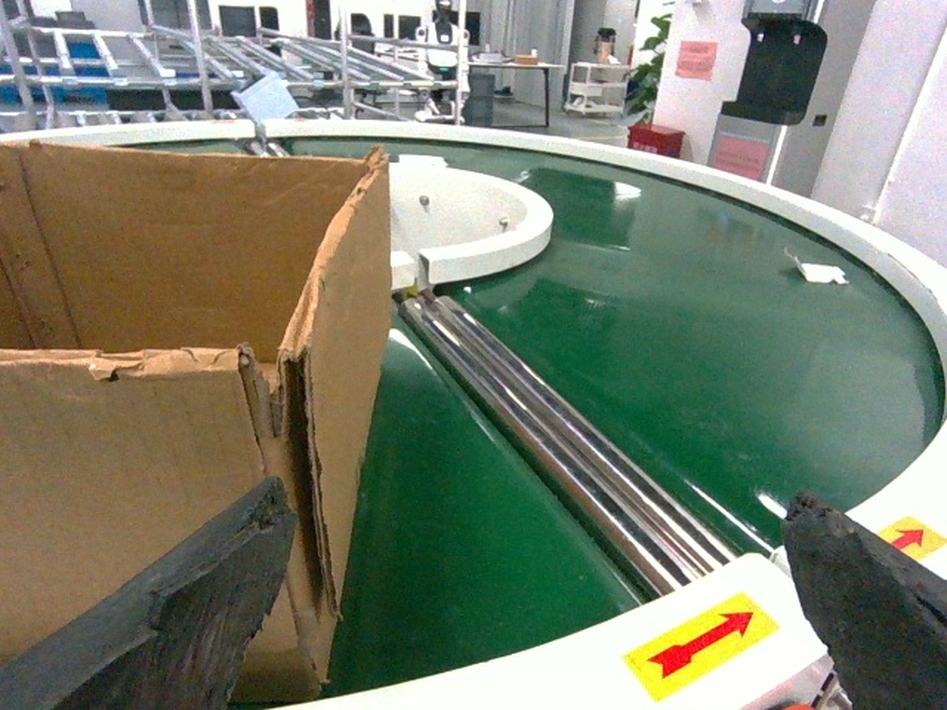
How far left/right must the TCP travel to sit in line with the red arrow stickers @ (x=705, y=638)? I'd say 9.7 cm to the right.
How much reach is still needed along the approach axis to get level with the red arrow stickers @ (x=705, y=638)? 10.4 cm forward.
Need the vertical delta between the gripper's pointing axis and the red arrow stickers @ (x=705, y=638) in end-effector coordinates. It's 18.2 cm down.
